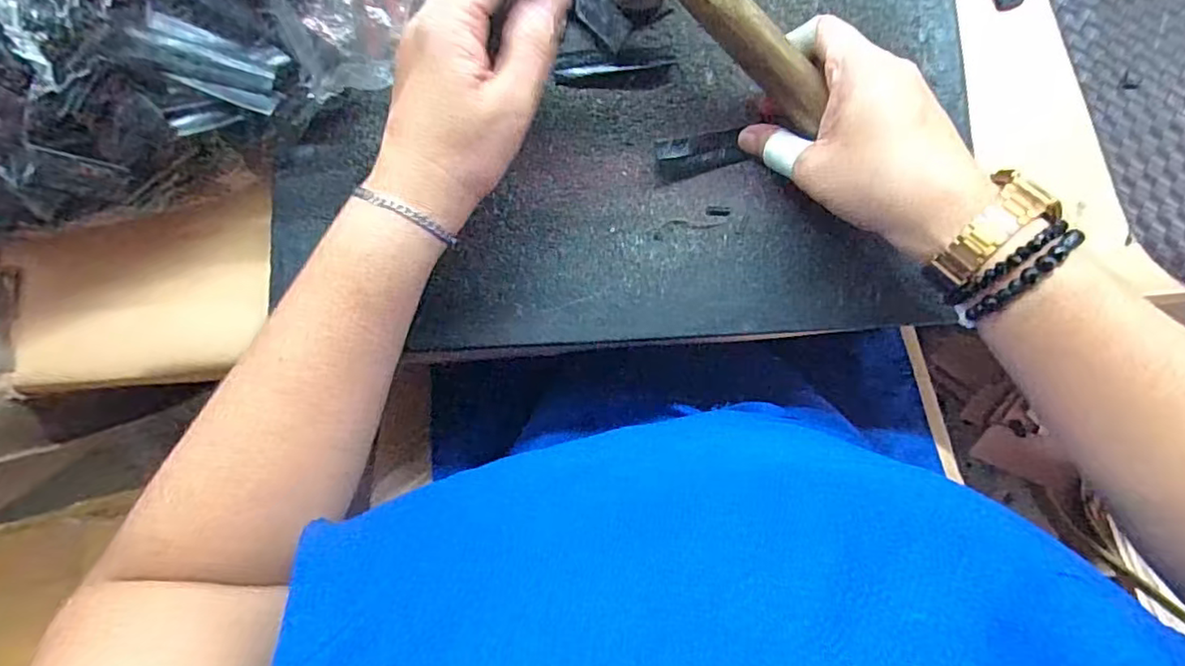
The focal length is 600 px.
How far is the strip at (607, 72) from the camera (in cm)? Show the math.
Endpoints: (553, 69), (671, 69)
Physical size ≈ 6.9 cm
Apparent size = 671 − 553 = 118 px
Depth = focal length × physical size / apparent size = 600 × 6.9 / 118 = 35.1 cm
